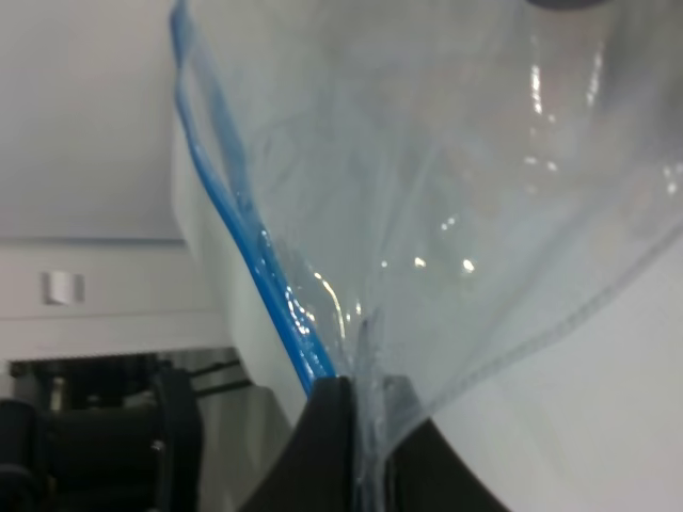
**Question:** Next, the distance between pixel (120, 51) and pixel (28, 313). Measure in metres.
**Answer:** The distance is about 0.983 metres.

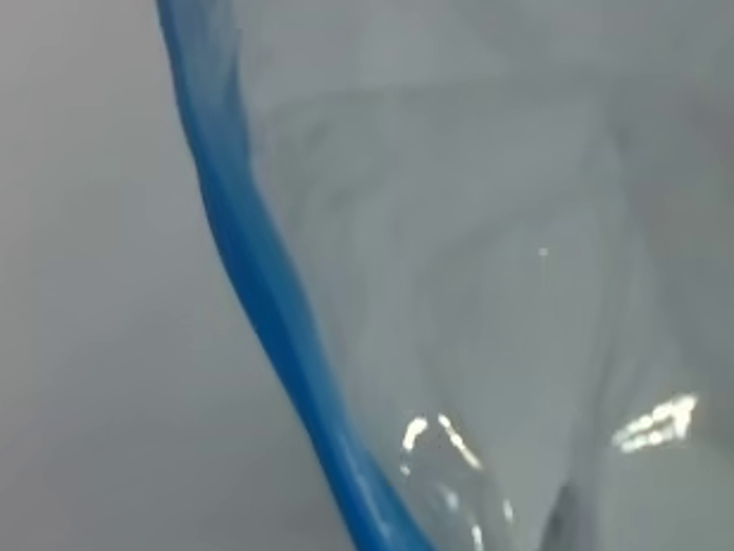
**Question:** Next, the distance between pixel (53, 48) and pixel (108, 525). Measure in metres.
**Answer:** The distance is about 0.330 metres.

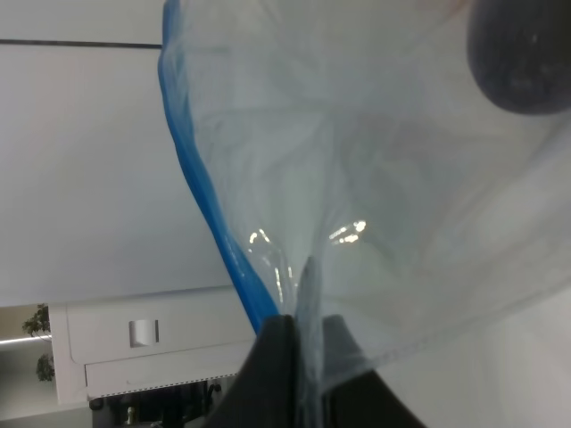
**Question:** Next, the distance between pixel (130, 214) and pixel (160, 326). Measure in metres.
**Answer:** The distance is about 0.767 metres.

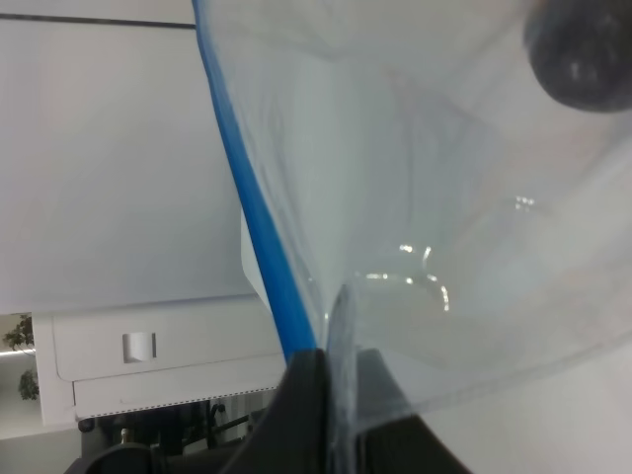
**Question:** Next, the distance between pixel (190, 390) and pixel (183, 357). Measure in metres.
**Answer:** The distance is about 0.089 metres.

